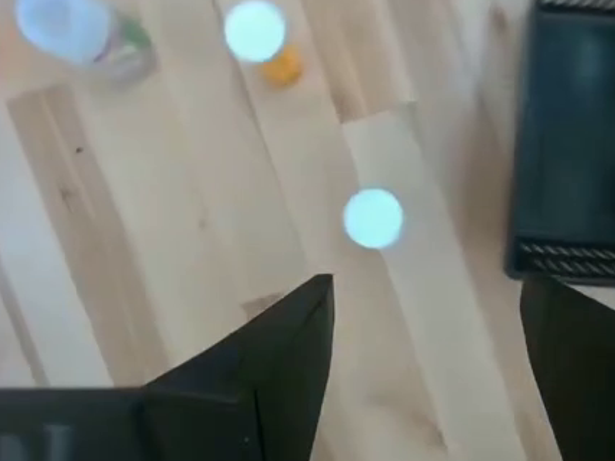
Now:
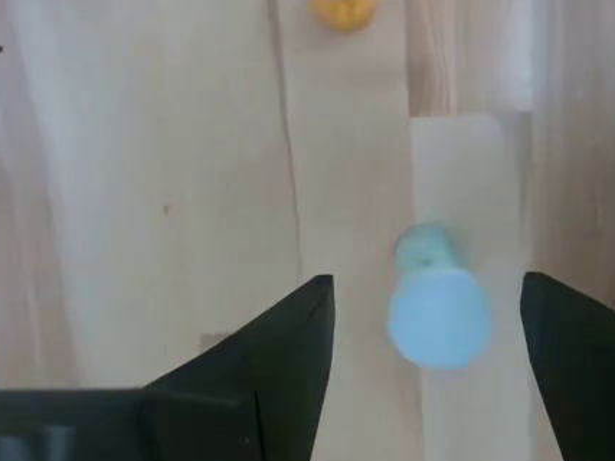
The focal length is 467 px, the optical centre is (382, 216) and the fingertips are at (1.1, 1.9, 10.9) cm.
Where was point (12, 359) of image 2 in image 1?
[118, 346]
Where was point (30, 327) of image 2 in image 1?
[126, 322]
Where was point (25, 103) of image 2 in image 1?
[100, 179]
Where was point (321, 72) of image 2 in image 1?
[279, 111]
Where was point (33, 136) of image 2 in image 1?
[109, 199]
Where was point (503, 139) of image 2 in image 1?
[401, 123]
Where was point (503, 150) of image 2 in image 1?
[403, 130]
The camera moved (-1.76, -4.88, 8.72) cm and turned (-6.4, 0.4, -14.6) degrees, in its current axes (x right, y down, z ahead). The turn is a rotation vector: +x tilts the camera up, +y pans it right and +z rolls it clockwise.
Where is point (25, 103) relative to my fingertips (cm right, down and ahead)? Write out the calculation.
Same point in image 1: (100, 179)
Lens distortion: small
Without the rotation = (100, 179) rotated by (6.4, -0.4, 14.6) degrees = (114, 53)
Disparity in x = 114 - 25 = 89 px
Pixels from centre = 114 - 382 = -268 px
Depth = (focal length × move right - pixels from centre × move ahead) / disparity = (467 × (-1.76) - (-268) × 8.72) / 89 = (-821.92 - (-2336.96)) / 89 = 1515.04 / 89 = 17.0 cm
Right of the camera ≈ -13.2 cm
Down from the camera ≈ -4.2 cm
Offset = (right, down, depth) - fingertips = (-13.2, -4.2, 17.0) - (1.1, 1.9, 10.9) = (-14.3, -6.1, 6.1) cm
Between the fingers? no
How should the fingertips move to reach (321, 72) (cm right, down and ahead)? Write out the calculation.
Same point in image 1: (279, 111)
Lens distortion: small
Without the rotation = (279, 111) rotated by (6.4, -0.4, 14.6) degrees = (310, 31)
Disparity in y = 31 - 72 = -41 px
Pixels from centre = 31 - 216 = -185 px
Depth = (focal length × move down - pixels from centre × move ahead) / disparity = (467 × (-4.88) - (-185) × 8.72) / (-41) = (-2278.96 - (-1613.2)) / (-41) = -665.76 / (-41) = 16.2 cm
Right of the camera = (x - centre x) × depth / focal length = (321 - 382) × 16.2 / 467 = -2.1 cm
Down from the camera = (y - centre y) × depth / focal length = (72 - 216) × 16.2 / 467 = -5.0 cm
Offset = (right, down, depth) - fingertips = (-2.1, -5.0, 16.2) - (1.1, 1.9, 10.9) = (-3.2, -6.9, 5.3) cm
Between the fingers? no
